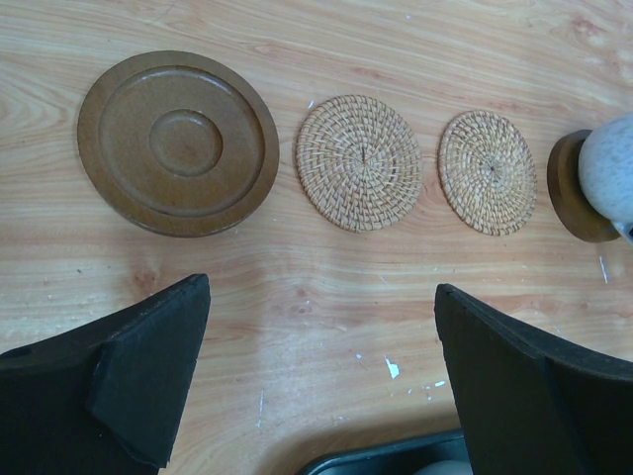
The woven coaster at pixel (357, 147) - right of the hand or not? Yes
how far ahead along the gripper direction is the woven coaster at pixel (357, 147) 14.3 cm
